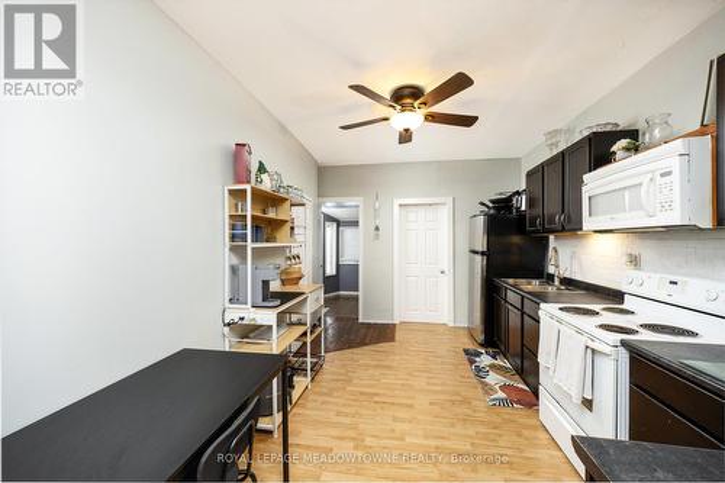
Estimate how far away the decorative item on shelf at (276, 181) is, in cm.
264.6
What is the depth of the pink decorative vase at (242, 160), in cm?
217.2
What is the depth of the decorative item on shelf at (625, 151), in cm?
194.8
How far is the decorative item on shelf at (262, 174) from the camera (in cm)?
234.4
